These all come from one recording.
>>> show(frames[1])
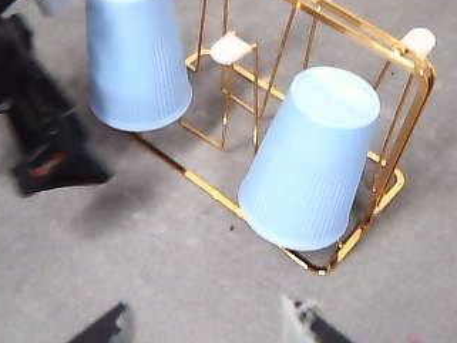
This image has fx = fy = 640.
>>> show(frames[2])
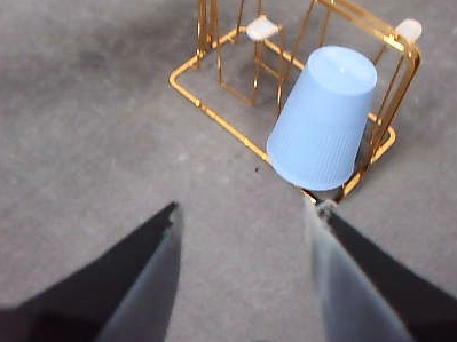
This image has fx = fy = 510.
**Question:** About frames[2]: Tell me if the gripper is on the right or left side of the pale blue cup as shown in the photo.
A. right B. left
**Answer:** B

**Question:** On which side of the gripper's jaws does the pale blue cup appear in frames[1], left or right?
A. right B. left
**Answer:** B

